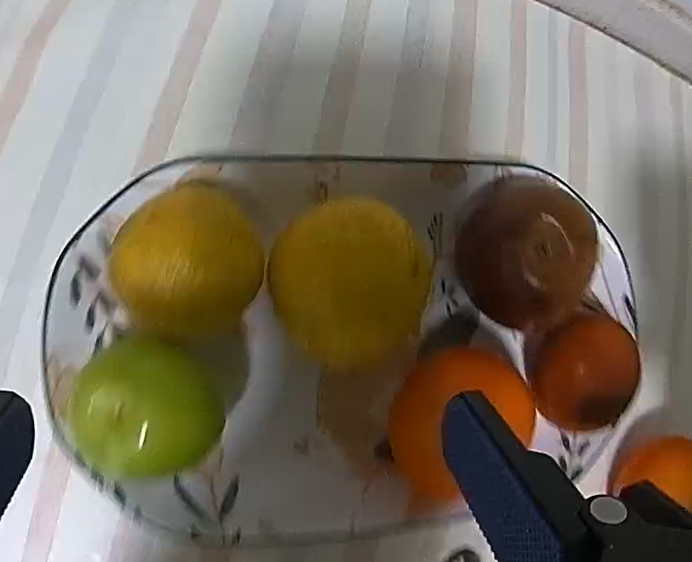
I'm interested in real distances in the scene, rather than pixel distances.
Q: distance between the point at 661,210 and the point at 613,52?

Measured point to point, the point at 661,210 and the point at 613,52 are 11.0 cm apart.

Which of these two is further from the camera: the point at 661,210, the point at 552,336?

Ranking the point at 661,210 and the point at 552,336 by depth, the farther comes out as the point at 661,210.

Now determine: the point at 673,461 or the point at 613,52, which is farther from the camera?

Depth comparison of the point at 673,461 and the point at 613,52: the farther is the point at 613,52.

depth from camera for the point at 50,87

From the lens, the point at 50,87 is about 23.2 cm away.

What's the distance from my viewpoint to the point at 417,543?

From the lens, the point at 417,543 is about 24.4 cm away.

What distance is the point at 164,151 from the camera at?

The estimated depth of the point at 164,151 from the camera is 24.1 cm.

